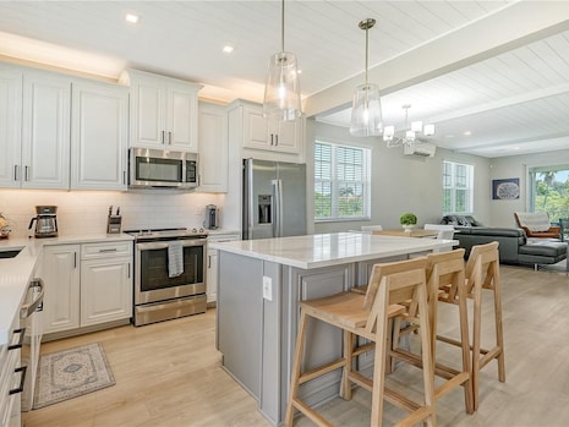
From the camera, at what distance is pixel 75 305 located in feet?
9.02

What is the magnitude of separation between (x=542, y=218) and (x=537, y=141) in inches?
69.5

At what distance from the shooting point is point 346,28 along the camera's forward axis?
113 inches

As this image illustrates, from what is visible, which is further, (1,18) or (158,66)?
(158,66)

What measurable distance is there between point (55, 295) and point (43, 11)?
2344mm

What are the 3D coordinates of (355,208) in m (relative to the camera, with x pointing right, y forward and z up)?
(1.37, 6.53, 0.09)

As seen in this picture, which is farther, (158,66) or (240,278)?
(158,66)

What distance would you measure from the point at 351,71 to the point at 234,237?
237cm

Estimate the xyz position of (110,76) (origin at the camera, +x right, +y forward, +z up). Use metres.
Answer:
(-2.02, 3.55, 1.59)

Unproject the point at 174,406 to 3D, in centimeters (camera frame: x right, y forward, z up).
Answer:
(-67, 189, -117)

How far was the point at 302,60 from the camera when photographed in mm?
3468

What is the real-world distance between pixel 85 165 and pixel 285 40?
7.59 feet

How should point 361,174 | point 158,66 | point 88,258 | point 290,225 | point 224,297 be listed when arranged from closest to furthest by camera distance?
point 224,297 → point 88,258 → point 158,66 → point 290,225 → point 361,174

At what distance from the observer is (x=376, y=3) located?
100 inches

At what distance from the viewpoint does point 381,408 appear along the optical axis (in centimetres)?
144

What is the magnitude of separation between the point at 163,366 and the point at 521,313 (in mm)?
3827

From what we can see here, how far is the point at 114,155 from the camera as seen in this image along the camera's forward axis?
3222mm

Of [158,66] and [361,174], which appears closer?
[158,66]

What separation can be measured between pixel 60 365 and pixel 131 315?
841 mm

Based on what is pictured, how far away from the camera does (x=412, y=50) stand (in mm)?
3277

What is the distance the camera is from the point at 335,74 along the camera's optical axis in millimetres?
3847

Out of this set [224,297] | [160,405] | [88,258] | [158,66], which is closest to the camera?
[160,405]

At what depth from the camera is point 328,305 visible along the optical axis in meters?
1.76
